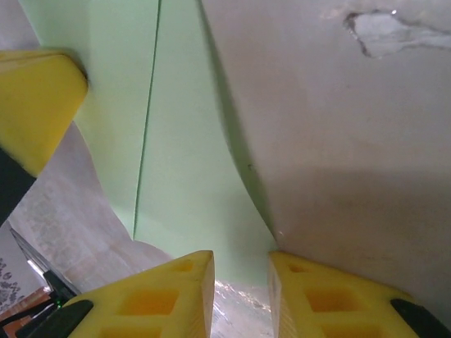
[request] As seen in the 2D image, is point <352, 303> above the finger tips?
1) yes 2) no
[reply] 2
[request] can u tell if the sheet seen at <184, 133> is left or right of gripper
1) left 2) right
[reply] 1
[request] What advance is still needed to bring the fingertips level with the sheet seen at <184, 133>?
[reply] 1.8 cm
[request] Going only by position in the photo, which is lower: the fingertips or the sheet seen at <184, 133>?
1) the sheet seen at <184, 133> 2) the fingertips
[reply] 2
